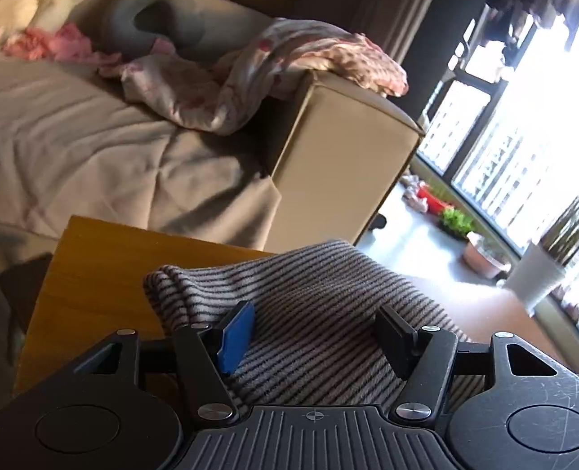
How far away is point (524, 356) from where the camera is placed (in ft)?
0.242

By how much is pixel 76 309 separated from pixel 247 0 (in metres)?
1.143

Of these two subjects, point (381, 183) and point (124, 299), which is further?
point (381, 183)

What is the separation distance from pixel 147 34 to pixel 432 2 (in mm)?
876

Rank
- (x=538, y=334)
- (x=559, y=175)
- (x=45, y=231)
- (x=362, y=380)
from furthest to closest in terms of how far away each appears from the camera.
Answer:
(x=559, y=175)
(x=45, y=231)
(x=538, y=334)
(x=362, y=380)

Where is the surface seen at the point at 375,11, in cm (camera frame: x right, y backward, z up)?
(25.1, -83.6, 68.6)

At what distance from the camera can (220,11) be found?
2.715 ft

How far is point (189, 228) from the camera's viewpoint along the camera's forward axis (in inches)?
21.73

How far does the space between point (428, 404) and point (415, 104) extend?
1.211m

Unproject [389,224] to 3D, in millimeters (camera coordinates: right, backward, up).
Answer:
(587, -1928, 60)

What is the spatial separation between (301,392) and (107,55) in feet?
3.017

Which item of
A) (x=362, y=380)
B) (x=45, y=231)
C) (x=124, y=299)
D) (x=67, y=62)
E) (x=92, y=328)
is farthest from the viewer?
(x=67, y=62)

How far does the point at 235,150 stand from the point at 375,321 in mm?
502

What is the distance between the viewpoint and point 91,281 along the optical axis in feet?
0.603

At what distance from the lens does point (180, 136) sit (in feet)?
1.818

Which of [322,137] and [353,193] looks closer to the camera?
[322,137]

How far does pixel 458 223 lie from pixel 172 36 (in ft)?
7.018

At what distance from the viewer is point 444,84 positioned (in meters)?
2.967

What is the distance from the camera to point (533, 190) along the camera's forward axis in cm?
201.8

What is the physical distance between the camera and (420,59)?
947mm

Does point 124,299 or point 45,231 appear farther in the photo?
point 45,231

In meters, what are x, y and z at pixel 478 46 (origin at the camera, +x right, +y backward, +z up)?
(1.757, -2.442, 1.793)

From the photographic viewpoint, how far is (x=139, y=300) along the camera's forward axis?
7.53 inches
